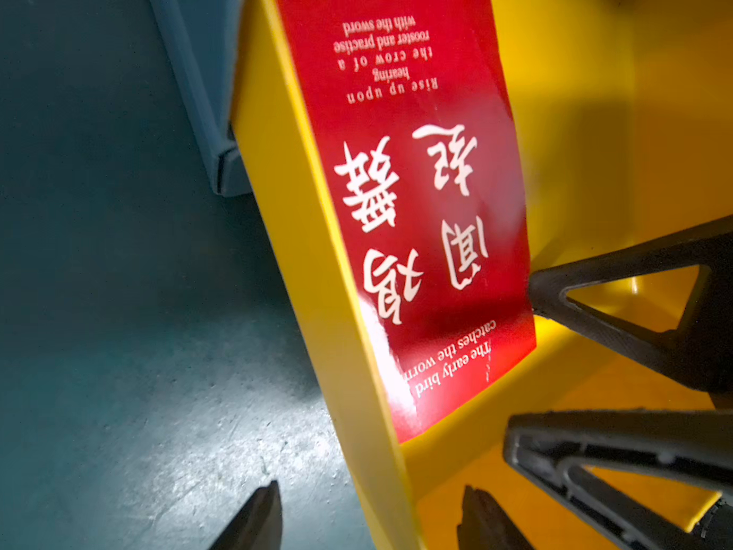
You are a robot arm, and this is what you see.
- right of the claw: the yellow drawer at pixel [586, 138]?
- Yes
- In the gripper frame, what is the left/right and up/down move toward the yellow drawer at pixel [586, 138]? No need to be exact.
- The gripper should go 10 cm right and 8 cm up.
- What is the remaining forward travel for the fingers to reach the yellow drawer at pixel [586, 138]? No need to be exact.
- That'd be 11 cm.
